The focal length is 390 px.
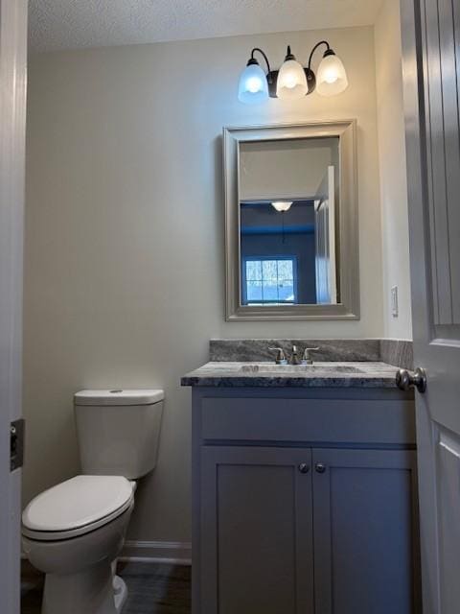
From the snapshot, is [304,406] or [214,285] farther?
[214,285]

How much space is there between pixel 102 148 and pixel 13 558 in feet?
6.00

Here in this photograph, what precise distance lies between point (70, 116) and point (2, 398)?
1.88 m

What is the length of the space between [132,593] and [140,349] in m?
0.99

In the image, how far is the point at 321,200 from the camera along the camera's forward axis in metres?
1.79

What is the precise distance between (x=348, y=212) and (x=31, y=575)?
7.04ft

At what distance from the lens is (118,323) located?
188cm

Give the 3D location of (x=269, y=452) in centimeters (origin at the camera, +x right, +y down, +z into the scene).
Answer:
(12, 45, 120)

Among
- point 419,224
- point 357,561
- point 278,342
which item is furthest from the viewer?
point 278,342

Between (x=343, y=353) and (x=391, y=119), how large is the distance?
989mm

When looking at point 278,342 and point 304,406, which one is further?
point 278,342

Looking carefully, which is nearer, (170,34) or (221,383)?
(221,383)

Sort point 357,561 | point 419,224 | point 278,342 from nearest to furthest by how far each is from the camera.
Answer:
point 419,224
point 357,561
point 278,342

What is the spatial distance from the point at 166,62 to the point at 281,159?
0.76 m

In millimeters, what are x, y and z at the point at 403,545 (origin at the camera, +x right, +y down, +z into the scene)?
(506, 692, 1128)

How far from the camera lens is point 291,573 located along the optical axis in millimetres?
1159

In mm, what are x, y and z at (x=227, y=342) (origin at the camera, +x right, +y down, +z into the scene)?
(-11, 164, 1771)

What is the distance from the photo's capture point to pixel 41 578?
1693 millimetres

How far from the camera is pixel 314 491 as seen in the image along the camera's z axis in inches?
45.9

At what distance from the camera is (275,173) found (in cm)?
182

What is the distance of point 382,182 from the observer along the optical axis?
1722 mm

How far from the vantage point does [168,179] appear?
188 centimetres

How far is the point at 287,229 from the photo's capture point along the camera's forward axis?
1783 millimetres
